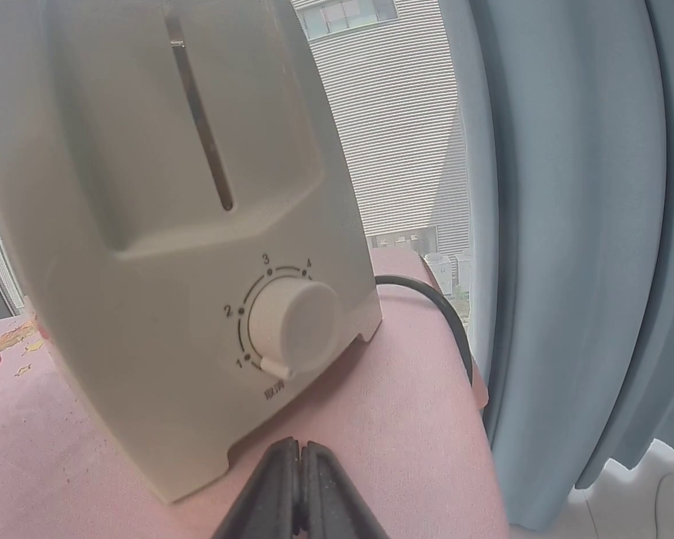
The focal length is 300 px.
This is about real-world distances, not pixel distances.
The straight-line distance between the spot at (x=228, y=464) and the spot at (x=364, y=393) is 57 millimeters.
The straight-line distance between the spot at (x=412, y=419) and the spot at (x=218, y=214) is 92 millimeters.
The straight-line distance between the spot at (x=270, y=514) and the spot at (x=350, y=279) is 87 millimeters.
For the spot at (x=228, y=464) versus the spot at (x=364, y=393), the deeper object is the spot at (x=364, y=393).
